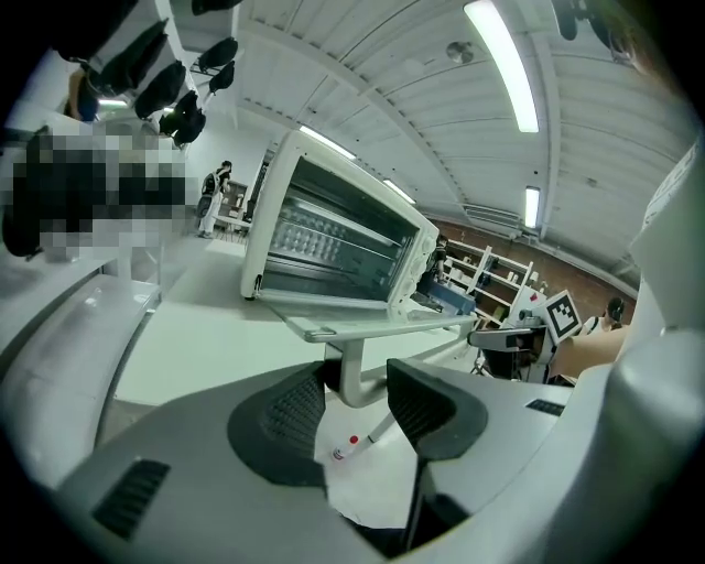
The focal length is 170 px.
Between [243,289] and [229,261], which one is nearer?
[243,289]

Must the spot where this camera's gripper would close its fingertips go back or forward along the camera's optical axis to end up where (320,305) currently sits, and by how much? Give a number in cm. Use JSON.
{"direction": "forward", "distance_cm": 19.1}

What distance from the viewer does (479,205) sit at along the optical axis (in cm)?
317.4

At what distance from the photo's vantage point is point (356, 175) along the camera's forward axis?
253mm

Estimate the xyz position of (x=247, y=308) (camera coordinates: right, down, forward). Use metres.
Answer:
(-0.171, 0.047, 0.240)

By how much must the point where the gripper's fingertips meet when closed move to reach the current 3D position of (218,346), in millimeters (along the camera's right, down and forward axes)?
(-163, 24, 43)

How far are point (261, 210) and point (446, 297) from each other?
9.098ft

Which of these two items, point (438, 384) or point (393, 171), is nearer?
point (438, 384)

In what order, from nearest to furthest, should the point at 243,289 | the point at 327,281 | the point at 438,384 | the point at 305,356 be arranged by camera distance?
the point at 438,384
the point at 305,356
the point at 243,289
the point at 327,281

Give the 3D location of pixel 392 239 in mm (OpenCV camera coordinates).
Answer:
(98, -101, 402)

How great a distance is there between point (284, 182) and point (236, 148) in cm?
478.3

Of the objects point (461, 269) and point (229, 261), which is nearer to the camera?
point (229, 261)

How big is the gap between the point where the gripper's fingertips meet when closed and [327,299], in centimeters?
22.9

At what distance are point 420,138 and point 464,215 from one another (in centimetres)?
253.8

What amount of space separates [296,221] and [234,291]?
0.171 metres

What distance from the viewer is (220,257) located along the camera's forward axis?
37.5cm

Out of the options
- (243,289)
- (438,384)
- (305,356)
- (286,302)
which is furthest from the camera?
(286,302)

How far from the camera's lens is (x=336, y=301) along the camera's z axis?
33.9cm

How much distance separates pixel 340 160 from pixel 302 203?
0.307 ft

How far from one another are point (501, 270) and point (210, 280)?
443.2cm

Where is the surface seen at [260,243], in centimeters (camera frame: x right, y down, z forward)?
(-13.6, -5.3, 22.2)

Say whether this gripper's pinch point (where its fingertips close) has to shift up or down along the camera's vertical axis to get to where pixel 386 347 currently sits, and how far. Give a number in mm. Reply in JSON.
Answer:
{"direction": "down", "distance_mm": 62}

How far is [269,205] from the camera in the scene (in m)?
0.207

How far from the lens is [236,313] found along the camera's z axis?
0.218m

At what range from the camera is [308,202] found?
0.263 meters

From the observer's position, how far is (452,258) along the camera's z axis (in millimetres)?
3824

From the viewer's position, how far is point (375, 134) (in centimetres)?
247.5
